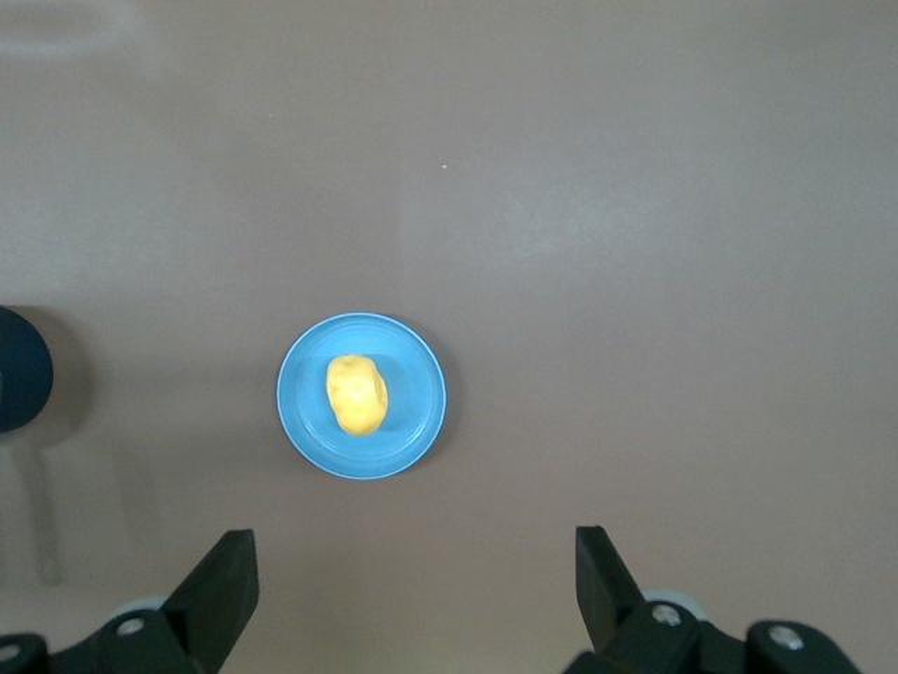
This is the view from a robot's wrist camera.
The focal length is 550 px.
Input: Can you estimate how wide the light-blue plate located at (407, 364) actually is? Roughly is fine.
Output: Approx. 20 centimeters.
